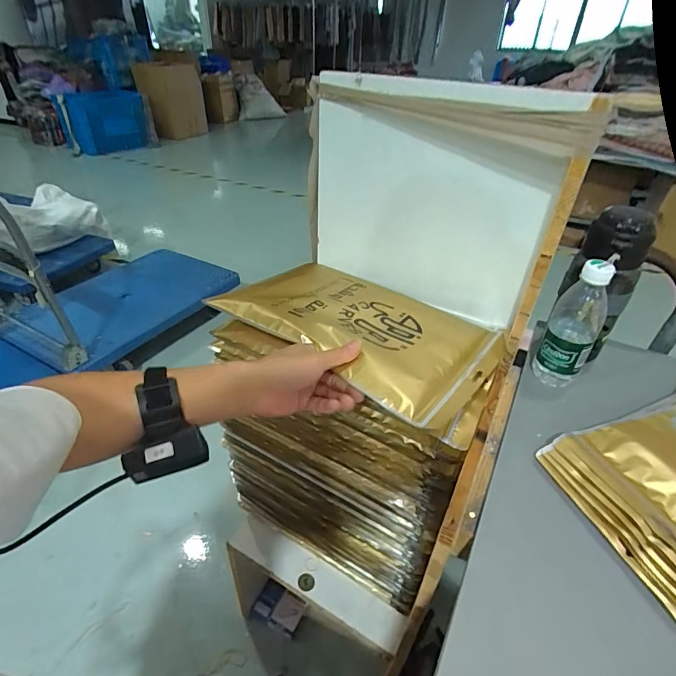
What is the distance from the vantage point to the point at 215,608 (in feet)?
3.09

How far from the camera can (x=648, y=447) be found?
0.45m

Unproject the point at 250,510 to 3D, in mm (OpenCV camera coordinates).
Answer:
(-169, 332, 782)

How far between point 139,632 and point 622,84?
294.9cm

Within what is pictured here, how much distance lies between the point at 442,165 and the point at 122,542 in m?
1.15

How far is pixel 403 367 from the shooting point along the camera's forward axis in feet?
1.54

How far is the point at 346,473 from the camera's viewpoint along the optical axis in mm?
567

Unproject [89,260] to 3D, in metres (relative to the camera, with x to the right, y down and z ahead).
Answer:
(-1.267, -0.395, 2.071)

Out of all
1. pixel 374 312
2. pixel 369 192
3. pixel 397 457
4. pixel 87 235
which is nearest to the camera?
pixel 397 457

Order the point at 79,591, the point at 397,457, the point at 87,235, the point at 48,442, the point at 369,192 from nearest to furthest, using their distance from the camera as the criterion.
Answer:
the point at 48,442
the point at 397,457
the point at 369,192
the point at 79,591
the point at 87,235

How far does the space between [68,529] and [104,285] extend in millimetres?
1059

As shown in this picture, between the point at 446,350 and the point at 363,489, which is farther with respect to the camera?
the point at 363,489

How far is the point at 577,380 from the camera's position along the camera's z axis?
0.57m

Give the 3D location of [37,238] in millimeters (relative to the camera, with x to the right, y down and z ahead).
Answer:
(-1387, -459, 1881)

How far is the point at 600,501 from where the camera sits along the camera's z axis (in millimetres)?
408

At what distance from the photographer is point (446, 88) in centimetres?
48.7

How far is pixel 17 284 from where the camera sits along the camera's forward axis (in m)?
1.68

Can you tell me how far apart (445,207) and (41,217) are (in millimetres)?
2025

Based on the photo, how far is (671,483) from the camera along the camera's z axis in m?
0.41

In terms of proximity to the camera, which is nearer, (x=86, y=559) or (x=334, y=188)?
(x=334, y=188)

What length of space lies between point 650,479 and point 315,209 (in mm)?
582

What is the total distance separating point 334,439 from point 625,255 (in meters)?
0.43
